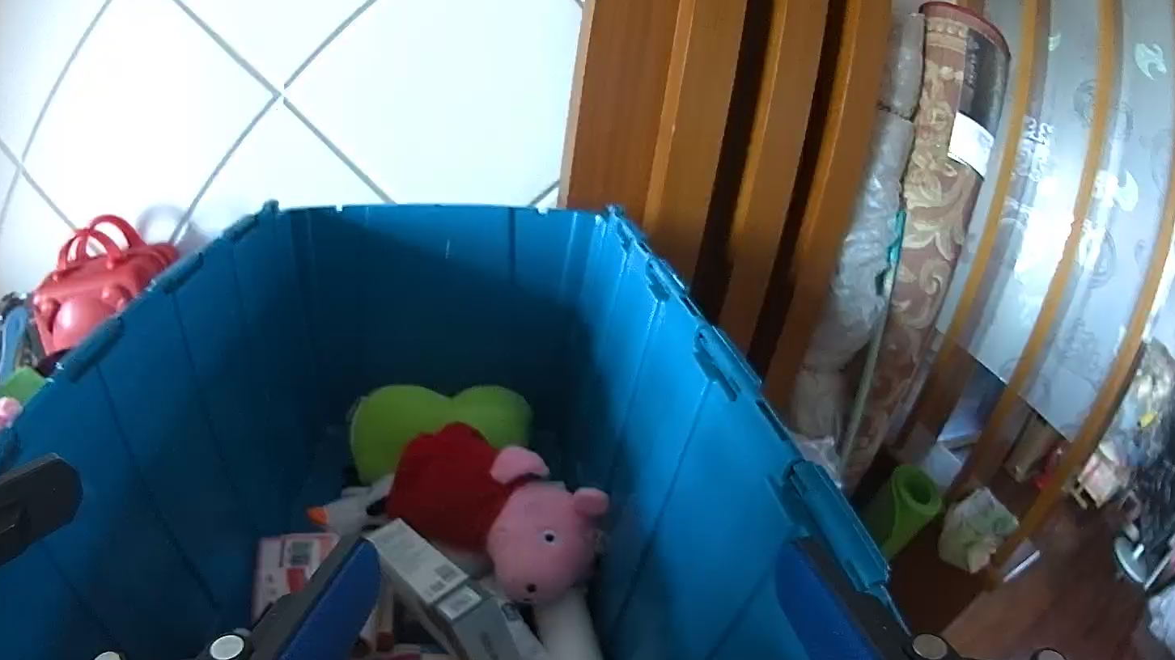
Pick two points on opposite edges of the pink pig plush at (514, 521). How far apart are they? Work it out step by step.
True size ≈ 18.5 cm
Edges: (400, 456), (590, 564)
Size in pixels = √((590 − 400)² + (564 − 456)²) = 219 px
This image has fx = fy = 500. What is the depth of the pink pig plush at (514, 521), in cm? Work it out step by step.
Depth = focal length × true size / size in pixels = 500 × 18.5 / 219 = 42.2 cm
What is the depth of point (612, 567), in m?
0.377
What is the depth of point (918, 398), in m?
1.047
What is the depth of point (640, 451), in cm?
34.7
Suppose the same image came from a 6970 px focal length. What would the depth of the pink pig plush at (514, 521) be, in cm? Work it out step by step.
Depth = focal length × true size / size in pixels = 6970 × 18.5 / 219 = 588.8 cm
